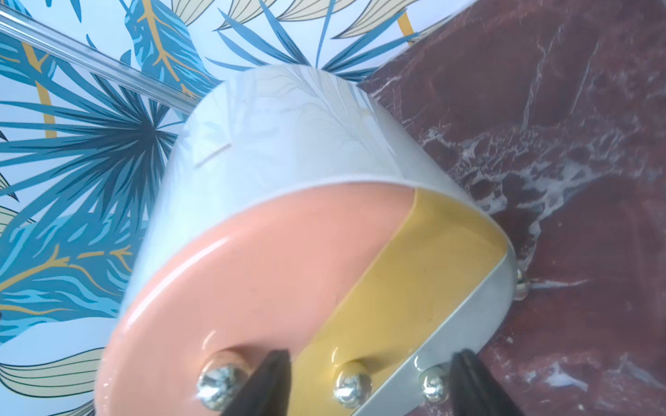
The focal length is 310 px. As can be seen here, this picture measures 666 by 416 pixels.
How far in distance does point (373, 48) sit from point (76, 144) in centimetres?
61.1

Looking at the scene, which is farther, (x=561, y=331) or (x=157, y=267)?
(x=561, y=331)

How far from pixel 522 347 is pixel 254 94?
0.866 feet

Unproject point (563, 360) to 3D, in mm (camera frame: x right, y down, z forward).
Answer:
(166, 102, 210)

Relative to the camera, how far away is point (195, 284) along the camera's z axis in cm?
13.0

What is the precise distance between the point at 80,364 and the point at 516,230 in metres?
0.76

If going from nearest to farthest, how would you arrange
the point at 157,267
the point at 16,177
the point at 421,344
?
the point at 157,267 < the point at 421,344 < the point at 16,177

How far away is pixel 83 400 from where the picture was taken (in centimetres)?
62.6

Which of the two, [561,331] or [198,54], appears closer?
[561,331]

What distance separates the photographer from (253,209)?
124mm

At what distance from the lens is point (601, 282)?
0.20m

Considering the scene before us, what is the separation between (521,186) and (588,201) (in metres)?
0.06

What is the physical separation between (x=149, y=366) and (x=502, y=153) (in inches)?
12.12

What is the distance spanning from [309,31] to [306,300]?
0.50 meters

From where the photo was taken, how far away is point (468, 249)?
0.509 ft

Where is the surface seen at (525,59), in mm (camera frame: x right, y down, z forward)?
(201, -145, 294)

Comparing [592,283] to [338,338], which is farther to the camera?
[592,283]

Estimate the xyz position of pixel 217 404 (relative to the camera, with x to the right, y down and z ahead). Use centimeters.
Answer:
(-4.8, 7.8, 14.3)

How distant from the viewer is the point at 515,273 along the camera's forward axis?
0.19 metres

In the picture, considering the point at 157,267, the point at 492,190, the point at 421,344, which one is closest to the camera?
the point at 157,267

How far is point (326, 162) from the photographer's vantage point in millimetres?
135

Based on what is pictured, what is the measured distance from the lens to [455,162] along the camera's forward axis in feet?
1.10

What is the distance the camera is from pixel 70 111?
672 millimetres
